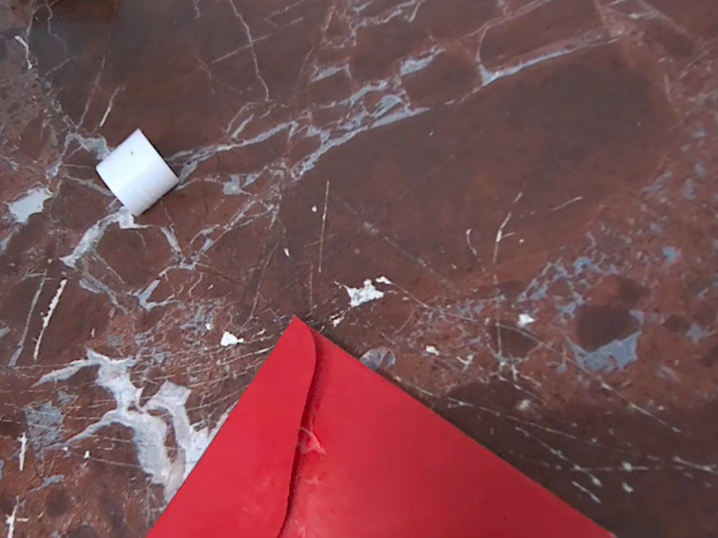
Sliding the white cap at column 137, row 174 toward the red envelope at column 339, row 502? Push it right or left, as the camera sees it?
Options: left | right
right
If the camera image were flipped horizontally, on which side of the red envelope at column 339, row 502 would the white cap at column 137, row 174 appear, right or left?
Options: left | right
right
